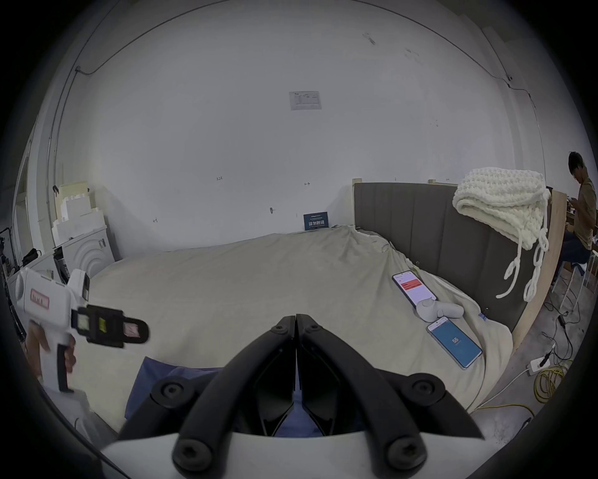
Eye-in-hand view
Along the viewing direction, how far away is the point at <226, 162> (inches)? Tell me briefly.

I'd say 43.4 in.

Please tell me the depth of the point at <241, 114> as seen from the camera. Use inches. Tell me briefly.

39.8 in from the camera.

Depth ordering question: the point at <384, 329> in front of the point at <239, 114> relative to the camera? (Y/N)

Y

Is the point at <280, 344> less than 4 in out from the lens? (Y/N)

Y

